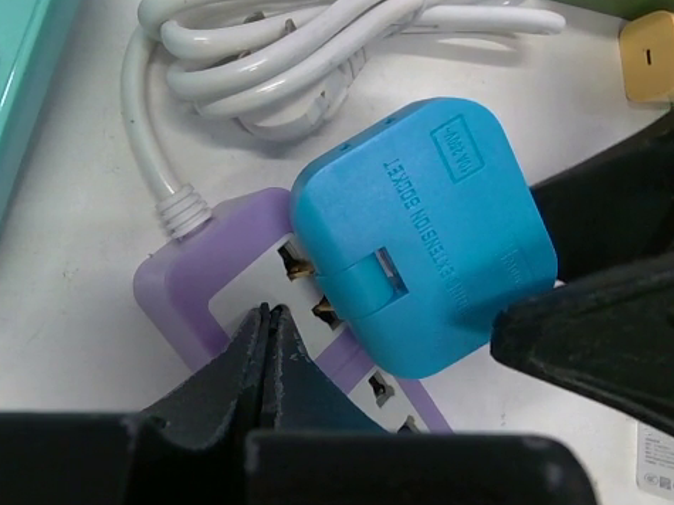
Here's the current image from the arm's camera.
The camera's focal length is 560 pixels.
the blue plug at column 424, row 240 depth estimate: 14.3 cm
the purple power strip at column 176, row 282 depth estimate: 14.0 cm
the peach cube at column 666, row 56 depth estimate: 29.0 cm
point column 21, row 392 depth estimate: 14.3 cm
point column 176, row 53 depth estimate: 14.9 cm
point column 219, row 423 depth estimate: 7.5 cm
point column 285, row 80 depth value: 15.6 cm
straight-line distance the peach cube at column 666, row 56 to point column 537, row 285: 20.7 cm
